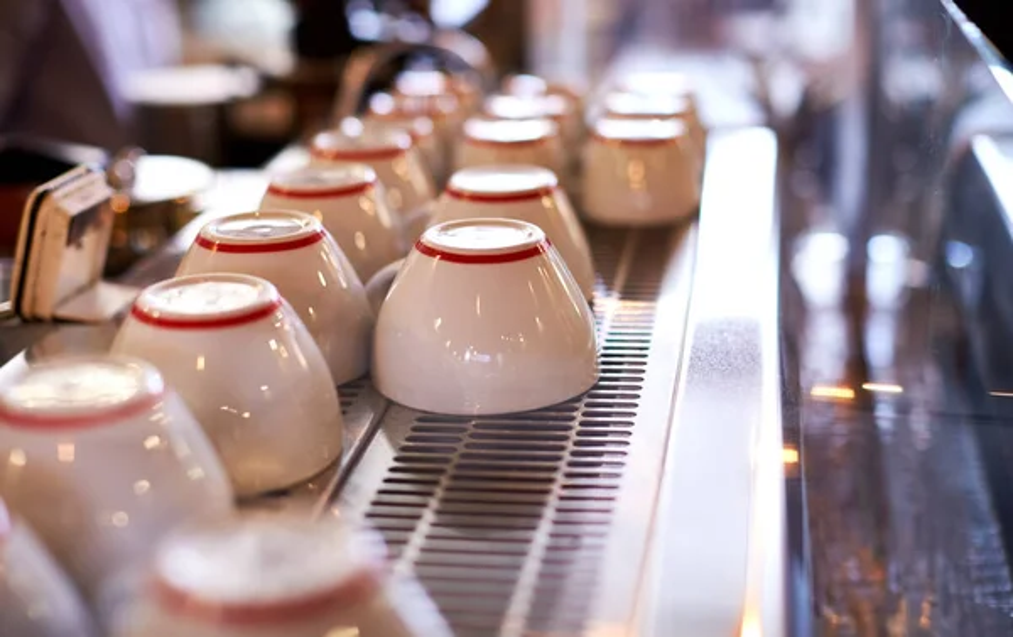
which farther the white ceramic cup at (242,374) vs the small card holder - The small card holder.
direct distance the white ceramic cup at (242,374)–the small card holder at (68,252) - 242 millimetres.
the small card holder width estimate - 57 millimetres.
